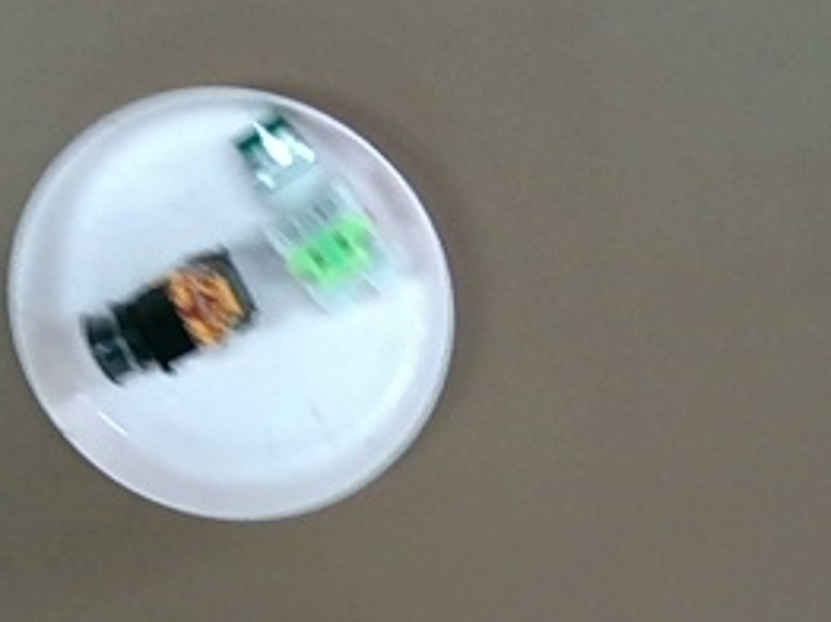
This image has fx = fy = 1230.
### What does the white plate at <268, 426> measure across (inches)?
7.3 inches

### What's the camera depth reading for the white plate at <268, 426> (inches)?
21.5 inches

